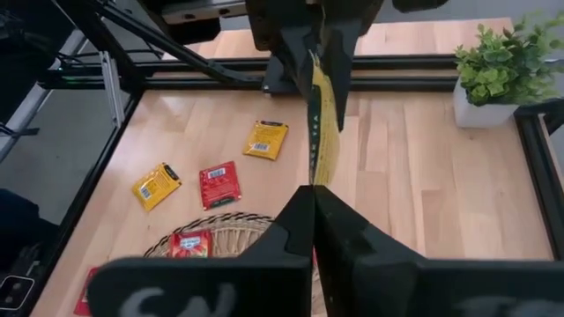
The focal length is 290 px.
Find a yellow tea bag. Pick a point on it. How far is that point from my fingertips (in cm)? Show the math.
Where the fingertips would meet: pixel (307, 206), depth ≈ 10.9 cm
Yellow tea bag: pixel (153, 187), depth ≈ 50.5 cm
Ahead = object depth - fingertip depth = 50.5 - 10.9 = 39.6 cm
Right of the fingertips ≈ -23.4 cm
Down from the fingertips ≈ 3.6 cm
Distance = √(ahead² + right² + down²) = √(39.6² + (-23.4)² + 3.6²) = 46.1 cm
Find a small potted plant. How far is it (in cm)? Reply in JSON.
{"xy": [506, 79], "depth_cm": 35.3}
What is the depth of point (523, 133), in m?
0.434
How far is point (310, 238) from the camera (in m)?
0.069
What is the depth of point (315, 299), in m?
0.372
